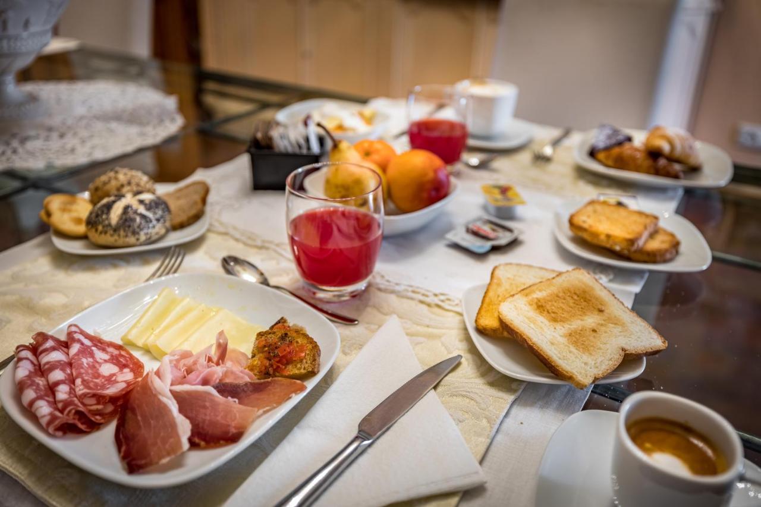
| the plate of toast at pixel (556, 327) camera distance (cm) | 70.7 |
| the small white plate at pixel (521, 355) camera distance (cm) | 69.8 |
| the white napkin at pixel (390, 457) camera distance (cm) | 59.4 |
